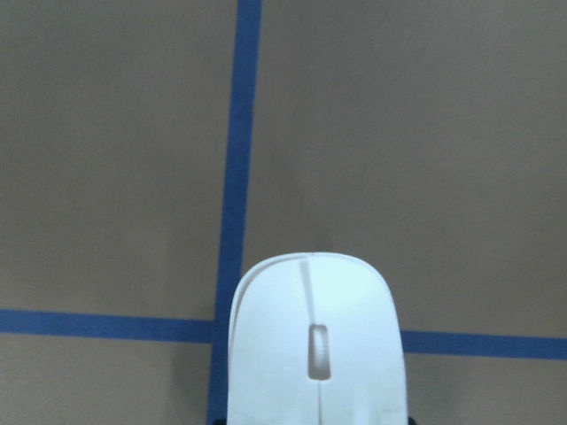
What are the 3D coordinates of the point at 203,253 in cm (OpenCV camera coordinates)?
(-3.4, 1.7, 17.6)

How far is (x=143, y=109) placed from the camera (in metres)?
0.169

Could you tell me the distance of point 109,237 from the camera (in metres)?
0.174

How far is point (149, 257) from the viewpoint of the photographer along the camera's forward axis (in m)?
0.176

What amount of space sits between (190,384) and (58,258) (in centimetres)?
7.9

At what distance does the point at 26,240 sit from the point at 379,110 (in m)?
0.159

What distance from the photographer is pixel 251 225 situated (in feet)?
0.575

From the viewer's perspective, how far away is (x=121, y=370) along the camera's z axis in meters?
0.178

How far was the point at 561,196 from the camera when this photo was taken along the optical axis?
179mm

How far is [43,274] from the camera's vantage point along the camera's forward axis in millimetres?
174

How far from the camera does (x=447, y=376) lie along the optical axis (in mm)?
184

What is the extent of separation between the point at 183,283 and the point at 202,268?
0.010 metres

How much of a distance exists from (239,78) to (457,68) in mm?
92

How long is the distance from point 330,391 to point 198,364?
0.231 feet

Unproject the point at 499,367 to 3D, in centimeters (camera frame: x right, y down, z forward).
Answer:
(9.7, 6.9, 18.4)

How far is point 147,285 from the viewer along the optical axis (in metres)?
0.176

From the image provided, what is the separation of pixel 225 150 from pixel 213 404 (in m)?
0.110

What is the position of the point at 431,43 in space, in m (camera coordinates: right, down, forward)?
(0.062, -0.072, 0.172)
